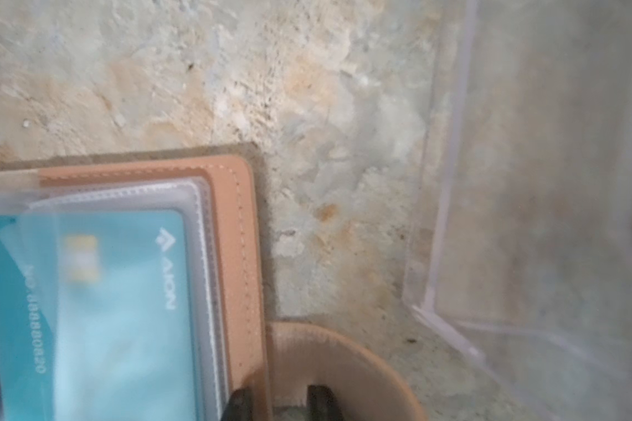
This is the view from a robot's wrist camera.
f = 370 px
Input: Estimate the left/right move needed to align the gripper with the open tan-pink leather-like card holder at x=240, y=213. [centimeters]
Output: left by 1.1 cm
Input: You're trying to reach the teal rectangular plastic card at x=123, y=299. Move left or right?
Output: left
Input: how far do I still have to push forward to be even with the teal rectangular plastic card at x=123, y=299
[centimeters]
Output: 1.4 cm
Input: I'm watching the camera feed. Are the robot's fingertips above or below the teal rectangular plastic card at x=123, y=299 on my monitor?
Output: below
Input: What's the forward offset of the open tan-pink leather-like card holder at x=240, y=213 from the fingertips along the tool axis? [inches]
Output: 0.8 in
